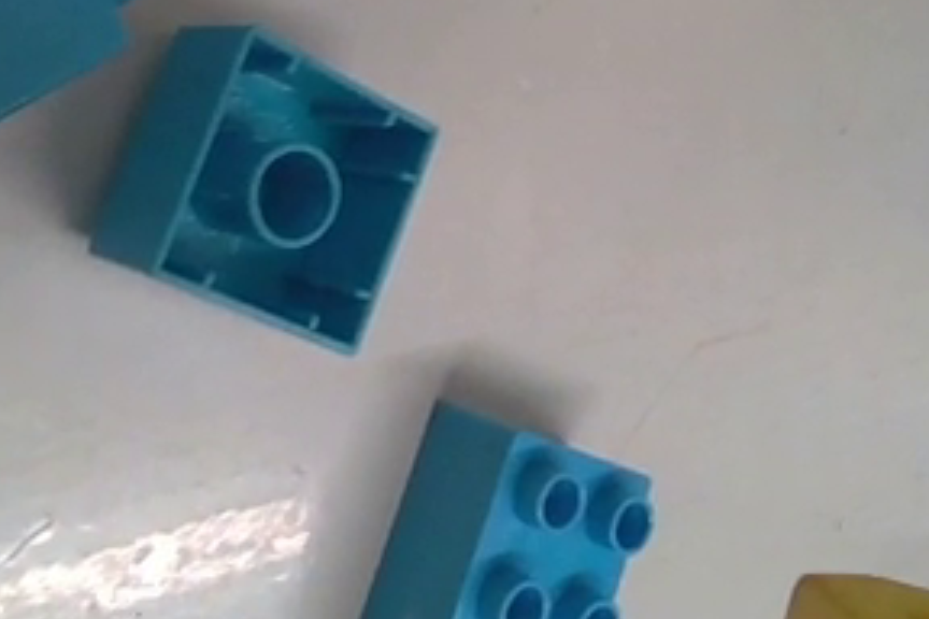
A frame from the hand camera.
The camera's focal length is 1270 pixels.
- Would the gripper, opening to 2 cm, be wide enough for the blue brick at 269,175?
- nope
- which direction does the blue brick at 269,175 have to move sideways to be centered in the pic?
- right
